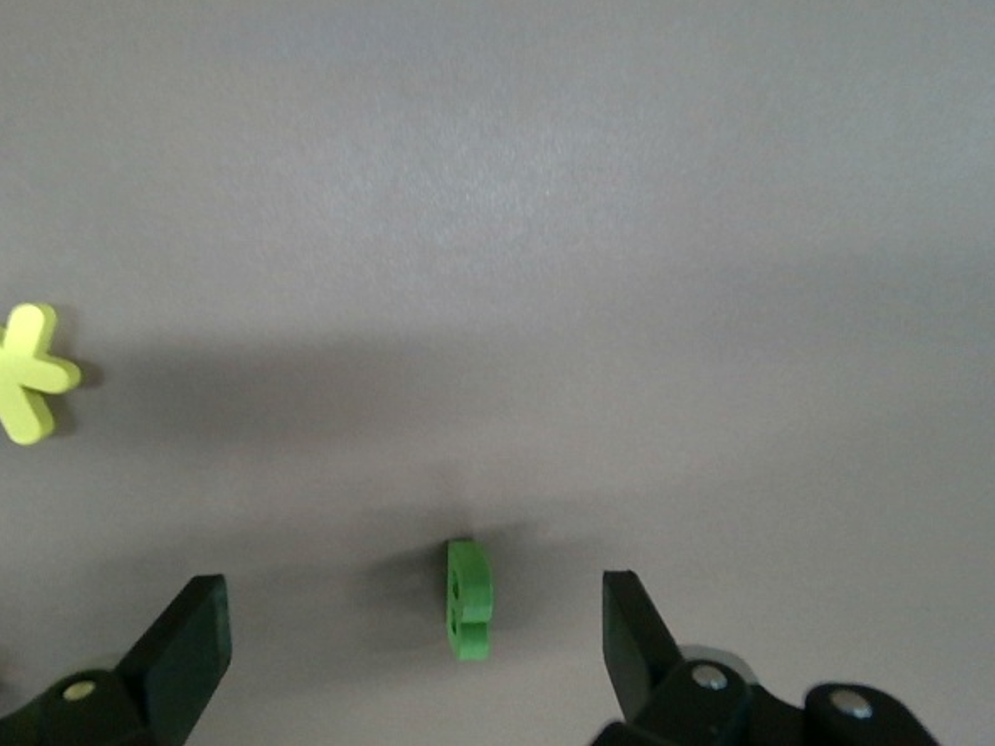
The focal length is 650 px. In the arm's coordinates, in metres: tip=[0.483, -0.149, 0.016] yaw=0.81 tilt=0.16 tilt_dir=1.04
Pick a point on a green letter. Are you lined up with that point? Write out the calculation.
Green letter: at (468, 598)
Spot straight below the gripper: (410, 550)
Error right in the picture ≈ 0.011 m
Error up in the picture ≈ 0.000 m
Picture right, in the arm's axes = (cos(yaw), sin(yaw)) = (cos(0.81), sin(0.81)) = (0.689, 0.724)
Picture up, in the arm's axes = (-sin(yaw), cos(yaw)) = (-0.724, 0.689)
Move = error right × picture right + error up × picture up = 0.011 × (0.689, 0.724) + 0.000 × (-0.724, 0.689) = (0.008, 0.008) m
New position = tip + move = (0.483, -0.149) + (0.008, 0.008) = (0.491, -0.141) m
Length of the move = √(0.008² + 0.008²) = 0.011 m
Lined up (within 0.02 m)? 0.011 < 0.02, so yes
